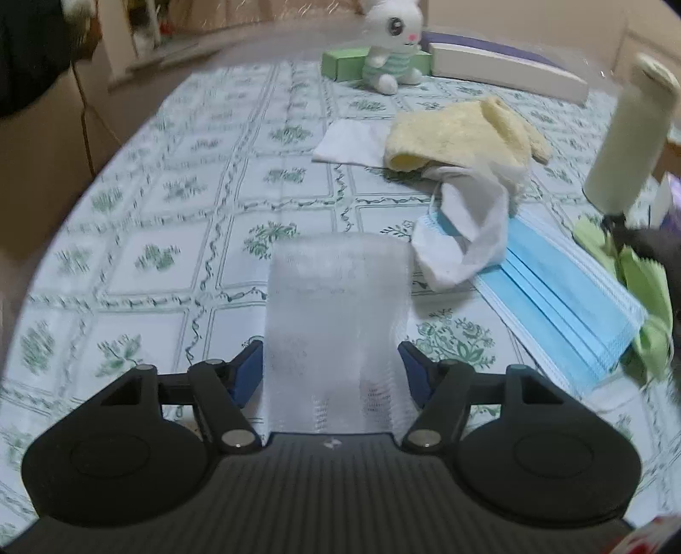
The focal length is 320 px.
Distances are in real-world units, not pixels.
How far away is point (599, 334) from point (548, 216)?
0.121 metres

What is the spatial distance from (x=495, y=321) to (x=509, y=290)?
2.8 centimetres

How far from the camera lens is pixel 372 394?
0.467 feet

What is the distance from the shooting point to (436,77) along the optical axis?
488 mm

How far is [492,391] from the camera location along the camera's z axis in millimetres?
85

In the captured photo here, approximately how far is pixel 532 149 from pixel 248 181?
0.312 m

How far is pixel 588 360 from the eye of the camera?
148mm

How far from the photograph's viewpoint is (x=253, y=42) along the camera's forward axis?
0.792 m

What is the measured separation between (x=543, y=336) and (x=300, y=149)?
27.1 centimetres

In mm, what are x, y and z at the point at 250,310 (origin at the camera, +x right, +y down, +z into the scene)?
(-49, 24, 187)

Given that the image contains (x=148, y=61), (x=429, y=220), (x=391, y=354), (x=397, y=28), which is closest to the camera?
(x=391, y=354)

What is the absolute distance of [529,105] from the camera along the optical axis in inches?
16.43

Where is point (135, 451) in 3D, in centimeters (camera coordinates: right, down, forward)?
(-4.1, 3.8, 4.8)

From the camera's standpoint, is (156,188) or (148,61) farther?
(148,61)

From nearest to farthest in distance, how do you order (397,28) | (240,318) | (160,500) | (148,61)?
(160,500)
(240,318)
(397,28)
(148,61)

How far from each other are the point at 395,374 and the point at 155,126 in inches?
17.62

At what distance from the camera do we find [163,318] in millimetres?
184

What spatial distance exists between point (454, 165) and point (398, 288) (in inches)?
4.63

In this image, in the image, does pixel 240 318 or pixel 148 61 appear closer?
pixel 240 318

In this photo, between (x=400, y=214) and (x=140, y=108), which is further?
(x=140, y=108)

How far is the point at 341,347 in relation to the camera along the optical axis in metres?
0.157

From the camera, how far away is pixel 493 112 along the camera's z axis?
0.884ft

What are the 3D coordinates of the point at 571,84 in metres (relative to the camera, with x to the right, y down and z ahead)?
(0.488, -0.376, 0.421)
